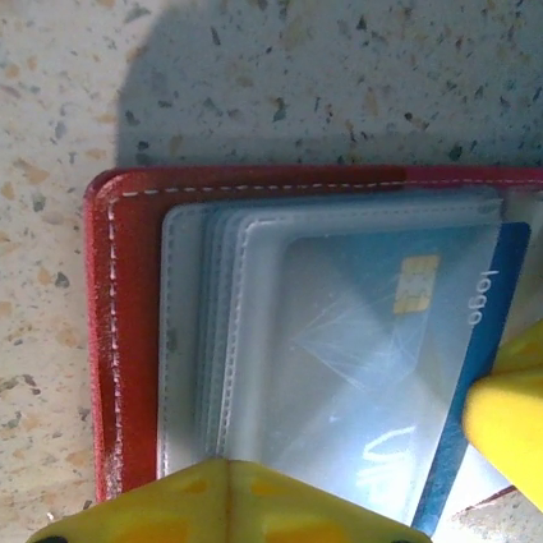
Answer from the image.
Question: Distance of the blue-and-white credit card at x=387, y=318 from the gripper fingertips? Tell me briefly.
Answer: The blue-and-white credit card at x=387, y=318 sits 0.044 meters from the gripper's fingertips.

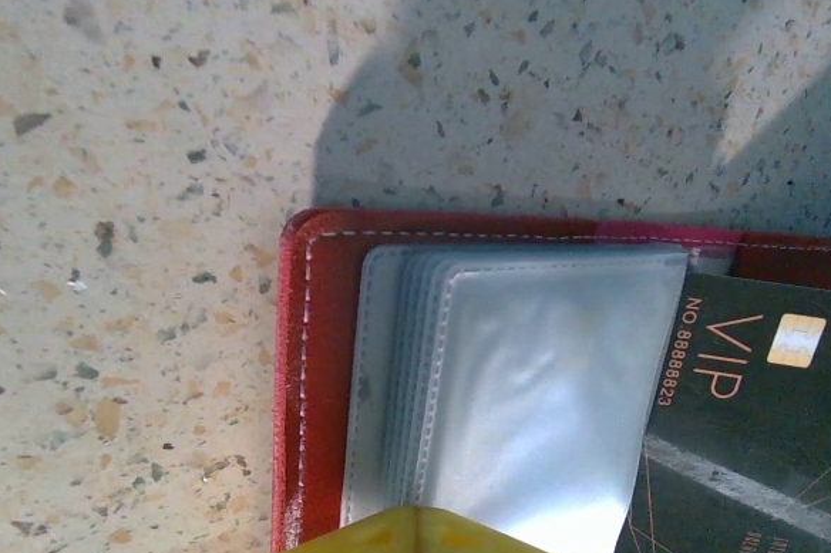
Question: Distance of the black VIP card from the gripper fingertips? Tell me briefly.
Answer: The black VIP card sits 0.076 meters from the gripper's fingertips.

